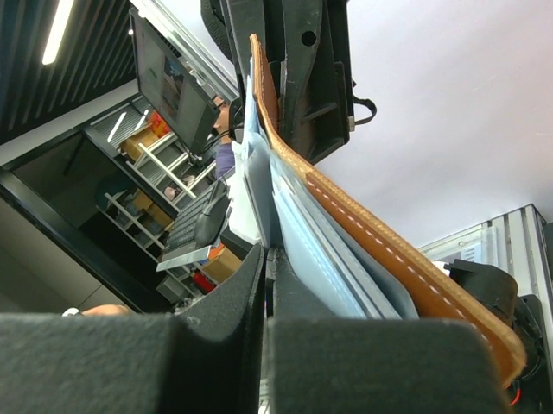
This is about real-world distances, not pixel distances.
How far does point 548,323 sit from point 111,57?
4.64 meters

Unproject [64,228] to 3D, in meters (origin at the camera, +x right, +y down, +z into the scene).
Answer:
(-2.109, 0.210, 3.727)

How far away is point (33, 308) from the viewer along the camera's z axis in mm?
3878

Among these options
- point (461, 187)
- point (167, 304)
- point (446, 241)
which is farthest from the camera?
point (167, 304)

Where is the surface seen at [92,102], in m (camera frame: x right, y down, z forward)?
(-2.157, -1.236, 4.390)

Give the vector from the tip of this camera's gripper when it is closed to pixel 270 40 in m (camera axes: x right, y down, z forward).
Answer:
(0.000, -0.110, 0.053)

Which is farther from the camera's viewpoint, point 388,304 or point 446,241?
point 446,241

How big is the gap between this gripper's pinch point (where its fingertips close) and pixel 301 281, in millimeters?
48

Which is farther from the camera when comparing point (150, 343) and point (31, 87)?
point (31, 87)

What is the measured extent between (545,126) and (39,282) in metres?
4.56

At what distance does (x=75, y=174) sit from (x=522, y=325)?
4.86m

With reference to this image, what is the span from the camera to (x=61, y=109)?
400.5 cm

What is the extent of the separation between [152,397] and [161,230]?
4.97 meters

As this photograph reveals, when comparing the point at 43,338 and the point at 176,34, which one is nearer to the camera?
the point at 43,338

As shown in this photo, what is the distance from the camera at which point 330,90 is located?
0.22m

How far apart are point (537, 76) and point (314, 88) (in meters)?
0.48

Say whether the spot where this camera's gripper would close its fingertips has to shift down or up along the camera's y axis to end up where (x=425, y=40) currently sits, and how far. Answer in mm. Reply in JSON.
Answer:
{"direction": "up", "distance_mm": 270}

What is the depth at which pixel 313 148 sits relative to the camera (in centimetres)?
21.7

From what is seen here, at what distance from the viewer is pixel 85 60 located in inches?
148.16

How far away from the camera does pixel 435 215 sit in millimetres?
722

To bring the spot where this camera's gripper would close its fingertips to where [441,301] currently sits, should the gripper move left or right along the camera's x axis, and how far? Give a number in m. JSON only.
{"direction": "right", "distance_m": 0.034}

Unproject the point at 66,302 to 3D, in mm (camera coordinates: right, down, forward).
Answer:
(-2226, 1015, 3983)

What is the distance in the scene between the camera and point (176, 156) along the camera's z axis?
4.50m

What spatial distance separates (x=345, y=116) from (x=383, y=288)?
165 millimetres

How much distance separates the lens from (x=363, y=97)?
64.1 cm

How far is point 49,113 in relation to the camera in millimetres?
3860

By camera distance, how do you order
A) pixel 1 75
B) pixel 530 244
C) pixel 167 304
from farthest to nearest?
1. pixel 167 304
2. pixel 1 75
3. pixel 530 244
